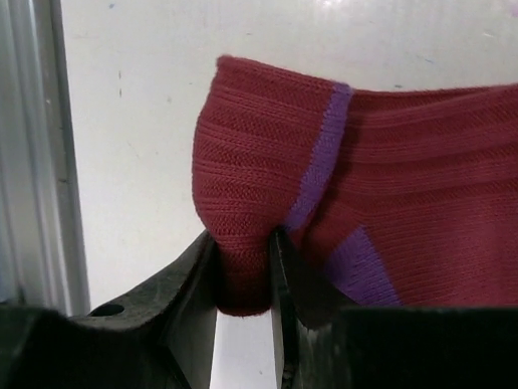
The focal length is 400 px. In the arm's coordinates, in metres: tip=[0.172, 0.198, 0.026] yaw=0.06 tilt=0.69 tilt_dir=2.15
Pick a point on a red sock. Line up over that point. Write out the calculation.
Red sock: at (424, 198)
Spot straight below the gripper: (245, 236)
Offset right in the image ≈ 0.061 m
Offset up in the image ≈ 0.017 m
Image right, in the arm's axes = (cos(yaw), sin(yaw)) = (cos(0.06), sin(0.06)) = (0.998, 0.060)
Image up, in the arm's axes = (-sin(yaw), cos(yaw)) = (-0.060, 0.998)
Move = offset right · image right + offset up · image up = 0.061 · (0.998, 0.060) + 0.017 · (-0.060, 0.998) = (0.060, 0.021) m
Target = tip + move = (0.172, 0.198) + (0.060, 0.021) = (0.232, 0.219) m
Distance to move = √(0.060² + 0.021²) = 0.064 m
Lined up already (within 0.02 m)? 0.064 ≥ 0.02, so no
